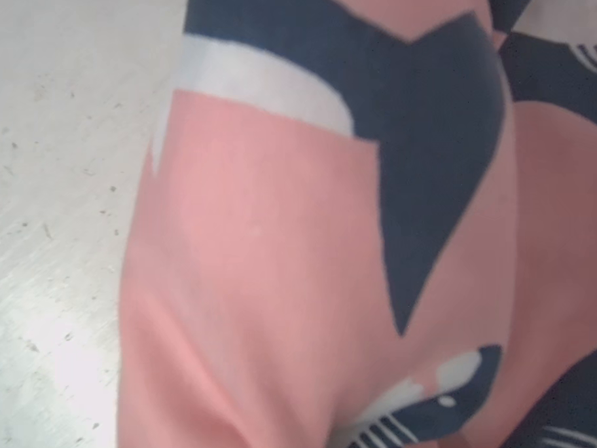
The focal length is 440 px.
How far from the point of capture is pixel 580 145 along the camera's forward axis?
0.144 meters

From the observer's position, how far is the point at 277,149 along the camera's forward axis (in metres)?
0.066

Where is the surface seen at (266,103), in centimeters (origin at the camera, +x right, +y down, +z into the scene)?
(-0.5, -1.7, 6.6)

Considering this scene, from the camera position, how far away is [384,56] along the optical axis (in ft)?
0.226

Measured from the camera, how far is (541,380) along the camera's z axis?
0.138m

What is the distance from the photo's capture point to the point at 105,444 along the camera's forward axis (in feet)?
0.363

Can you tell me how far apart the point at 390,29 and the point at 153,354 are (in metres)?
0.058

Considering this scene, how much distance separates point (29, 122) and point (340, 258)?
10.1 cm

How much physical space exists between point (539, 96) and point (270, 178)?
0.106 meters

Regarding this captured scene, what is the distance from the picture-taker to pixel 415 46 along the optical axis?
7.1 centimetres

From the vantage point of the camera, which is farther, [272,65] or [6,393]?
[6,393]

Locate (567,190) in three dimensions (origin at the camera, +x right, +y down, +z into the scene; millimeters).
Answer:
(70, -9, 141)

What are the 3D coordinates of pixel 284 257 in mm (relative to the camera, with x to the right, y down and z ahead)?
(-3, 4, 66)

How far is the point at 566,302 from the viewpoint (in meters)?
0.140

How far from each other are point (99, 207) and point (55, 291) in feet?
0.083

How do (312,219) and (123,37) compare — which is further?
(123,37)

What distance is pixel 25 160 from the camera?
0.113 m

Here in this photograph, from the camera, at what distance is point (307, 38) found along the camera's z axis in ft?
0.217

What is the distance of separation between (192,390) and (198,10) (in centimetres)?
5.5

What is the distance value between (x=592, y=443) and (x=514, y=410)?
0.068 ft

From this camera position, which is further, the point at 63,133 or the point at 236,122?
the point at 63,133
